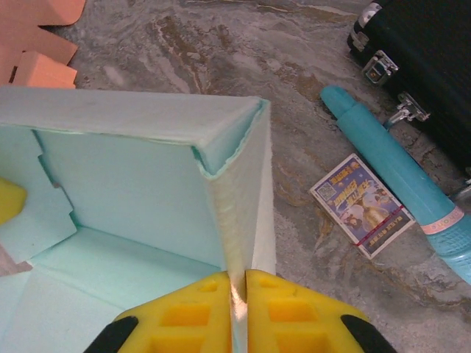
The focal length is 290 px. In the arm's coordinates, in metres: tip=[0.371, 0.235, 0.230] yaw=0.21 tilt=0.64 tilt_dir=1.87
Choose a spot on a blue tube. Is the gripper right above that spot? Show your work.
Blue tube: at (434, 211)
Where the gripper would land: (252, 249)
Gap right in the image ≈ 0.168 m
Gap up in the image ≈ 0.033 m
Image right, in the arm's axes = (cos(yaw), sin(yaw)) = (cos(0.21), sin(0.21)) = (0.978, 0.208)
Image up, in the arm's axes = (-sin(yaw), cos(yaw)) = (-0.208, 0.978)
Move = gap right · image right + gap up · image up = 0.168 · (0.978, 0.208) + 0.033 · (-0.208, 0.978) = (0.157, 0.067) m
Goal = tip + move = (0.371, 0.235) + (0.157, 0.067) = (0.528, 0.302) m
Length of the move = √(0.157² + 0.067²) = 0.171 m
Lined up (within 0.02 m)? 0.171 ≥ 0.02, so no
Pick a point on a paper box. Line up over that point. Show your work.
Paper box: at (149, 200)
Where the gripper would land: (252, 249)
Gap right in the image ≈ -0.053 m
Gap up in the image ≈ 0.036 m
Image right, in the arm's axes = (cos(yaw), sin(yaw)) = (cos(0.21), sin(0.21)) = (0.978, 0.208)
Image up, in the arm's axes = (-sin(yaw), cos(yaw)) = (-0.208, 0.978)
Move = gap right · image right + gap up · image up = -0.053 · (0.978, 0.208) + 0.036 · (-0.208, 0.978) = (-0.059, 0.024) m
Goal = tip + move = (0.371, 0.235) + (-0.059, 0.024) = (0.312, 0.259) m
Length of the move = √((-0.059)² + 0.024²) = 0.064 m
Lined up to begin with (within 0.02 m)? 0.064 ≥ 0.02, so no
